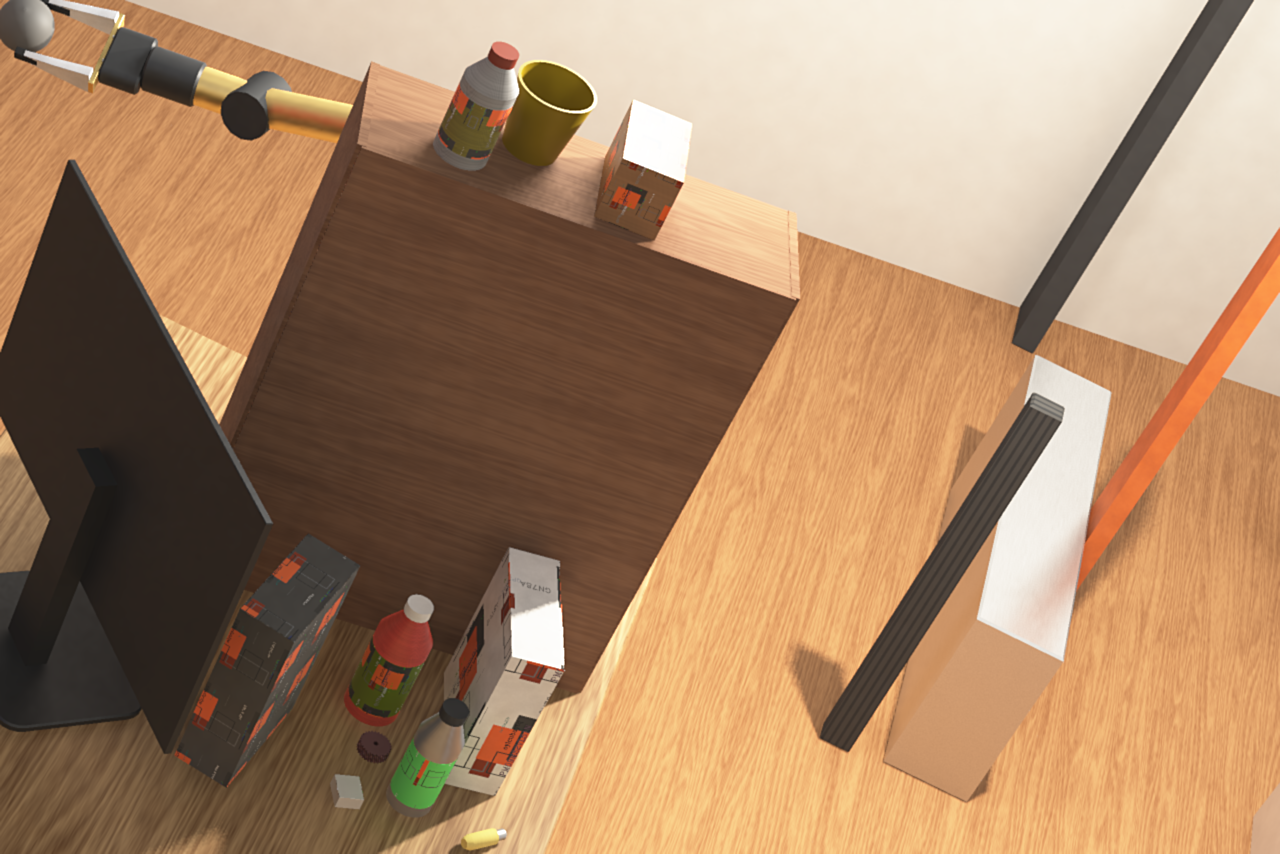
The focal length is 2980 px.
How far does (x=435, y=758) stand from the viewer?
3194mm

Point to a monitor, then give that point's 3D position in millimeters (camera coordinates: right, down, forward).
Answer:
(114, 494), at (-537, 69, 3046)

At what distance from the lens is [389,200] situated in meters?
3.076

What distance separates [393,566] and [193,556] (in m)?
0.498

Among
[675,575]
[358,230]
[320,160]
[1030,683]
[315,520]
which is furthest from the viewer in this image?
[320,160]

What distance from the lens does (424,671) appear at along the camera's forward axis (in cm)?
343.1

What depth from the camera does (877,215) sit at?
19.926 ft

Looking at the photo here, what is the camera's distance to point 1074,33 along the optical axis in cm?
580.4

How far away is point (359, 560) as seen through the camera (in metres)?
3.382

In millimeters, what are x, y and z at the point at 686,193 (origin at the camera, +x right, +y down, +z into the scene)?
(50, -252, 3216)

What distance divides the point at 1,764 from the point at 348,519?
492 millimetres

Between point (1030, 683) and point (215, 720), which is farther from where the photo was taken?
point (1030, 683)

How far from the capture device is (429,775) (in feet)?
10.531

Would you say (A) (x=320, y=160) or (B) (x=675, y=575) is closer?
(B) (x=675, y=575)

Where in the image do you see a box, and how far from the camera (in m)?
[506, 667], 3.197 m

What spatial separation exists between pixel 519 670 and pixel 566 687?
0.305 metres

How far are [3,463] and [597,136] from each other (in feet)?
8.836

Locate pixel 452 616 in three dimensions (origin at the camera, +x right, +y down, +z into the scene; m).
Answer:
(-0.216, 0.218, 3.433)

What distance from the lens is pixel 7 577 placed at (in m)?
3.264
